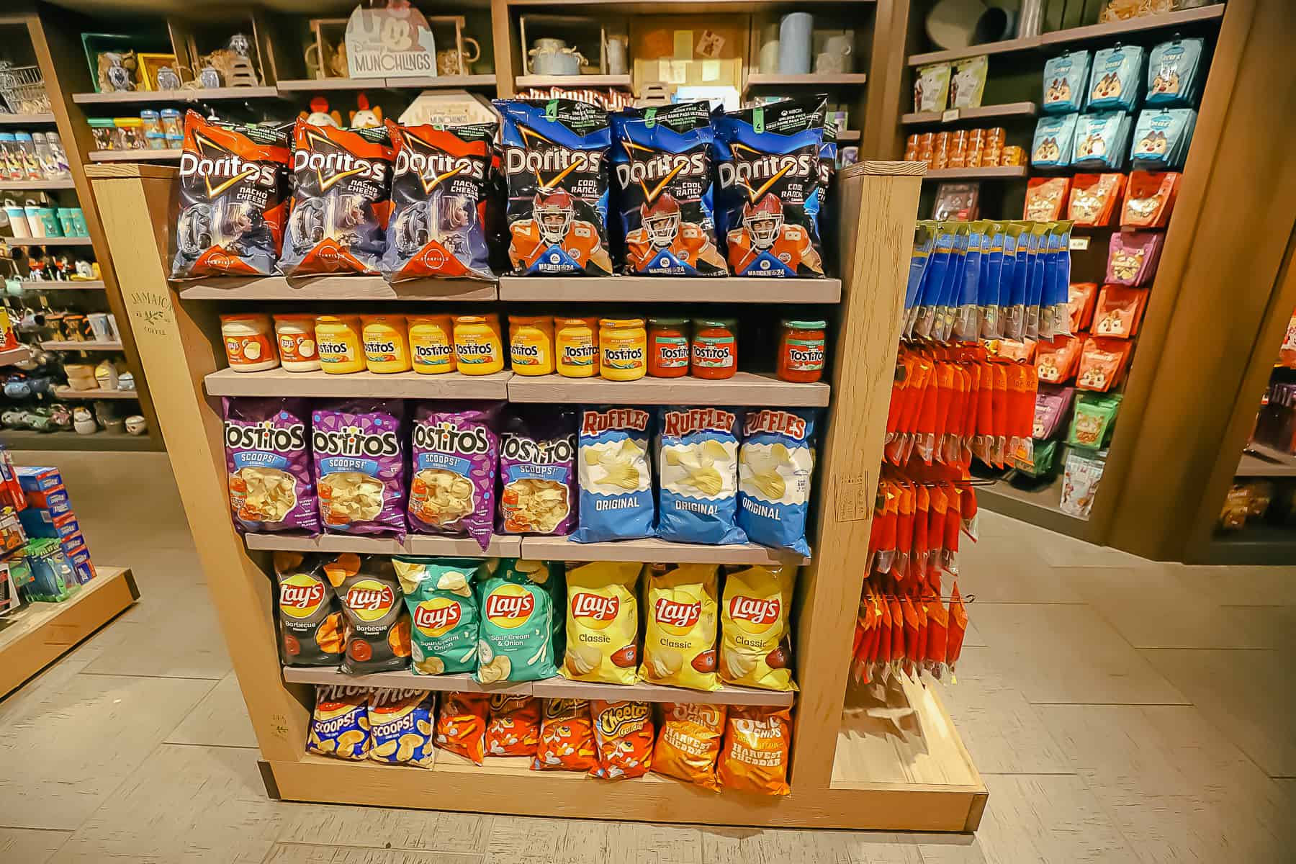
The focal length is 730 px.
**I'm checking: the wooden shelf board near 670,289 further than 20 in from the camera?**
yes

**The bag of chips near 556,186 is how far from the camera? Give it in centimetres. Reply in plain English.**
From the viewpoint of this photo, the bag of chips near 556,186 is 139.0 cm away.

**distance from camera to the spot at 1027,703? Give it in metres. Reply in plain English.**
From the viewpoint of this photo, the spot at 1027,703 is 2.284 m away.

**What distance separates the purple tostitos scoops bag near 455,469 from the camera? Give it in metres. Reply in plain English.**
The estimated depth of the purple tostitos scoops bag near 455,469 from the camera is 1.556 m.

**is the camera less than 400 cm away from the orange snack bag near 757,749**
yes

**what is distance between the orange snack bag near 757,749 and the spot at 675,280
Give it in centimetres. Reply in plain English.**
The distance from the orange snack bag near 757,749 to the spot at 675,280 is 110.9 cm.

